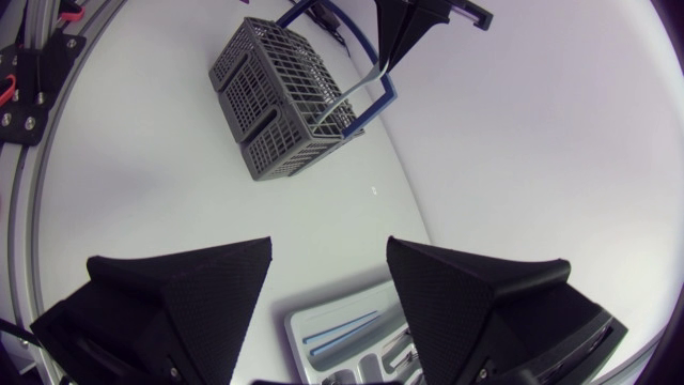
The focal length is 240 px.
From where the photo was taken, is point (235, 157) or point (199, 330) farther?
point (235, 157)

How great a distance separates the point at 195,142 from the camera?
0.903 feet

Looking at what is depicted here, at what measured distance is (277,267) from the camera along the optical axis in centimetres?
28.9

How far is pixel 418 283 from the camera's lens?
0.08 metres

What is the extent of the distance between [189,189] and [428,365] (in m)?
0.27

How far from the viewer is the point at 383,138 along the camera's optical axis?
0.81m

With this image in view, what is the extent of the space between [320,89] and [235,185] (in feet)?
0.57

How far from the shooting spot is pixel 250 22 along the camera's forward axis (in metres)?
0.27

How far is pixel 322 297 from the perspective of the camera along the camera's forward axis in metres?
0.32

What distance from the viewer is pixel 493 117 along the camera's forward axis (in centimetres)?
63.5

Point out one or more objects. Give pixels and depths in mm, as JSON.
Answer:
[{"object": "basket", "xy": [267, 74], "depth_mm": 276}, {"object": "organizer", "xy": [332, 320], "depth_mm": 308}]

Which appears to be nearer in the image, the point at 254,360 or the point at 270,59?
the point at 254,360

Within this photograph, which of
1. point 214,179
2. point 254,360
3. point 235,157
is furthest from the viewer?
point 235,157

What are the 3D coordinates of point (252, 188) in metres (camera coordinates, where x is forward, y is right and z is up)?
(0.318, -0.108, -0.012)

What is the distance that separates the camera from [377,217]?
53.6 centimetres

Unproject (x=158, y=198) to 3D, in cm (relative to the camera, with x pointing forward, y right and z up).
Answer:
(21.1, -18.5, -1.9)

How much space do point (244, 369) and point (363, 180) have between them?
457 mm

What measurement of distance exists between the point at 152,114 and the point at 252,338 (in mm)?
292
